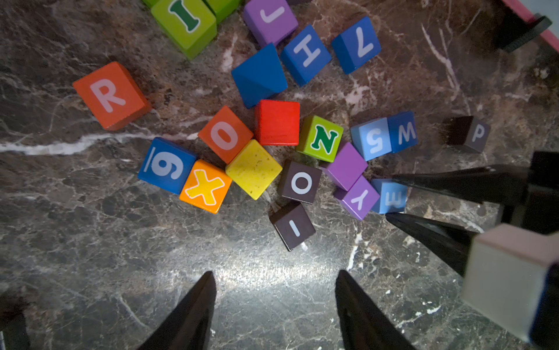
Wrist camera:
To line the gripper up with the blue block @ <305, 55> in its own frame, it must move 0.09 m up.
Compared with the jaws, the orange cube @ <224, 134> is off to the left.
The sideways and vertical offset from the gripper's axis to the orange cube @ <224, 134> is 0.04 m left and 0.04 m up.
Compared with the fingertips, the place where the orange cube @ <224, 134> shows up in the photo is higher.
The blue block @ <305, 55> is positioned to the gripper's right.
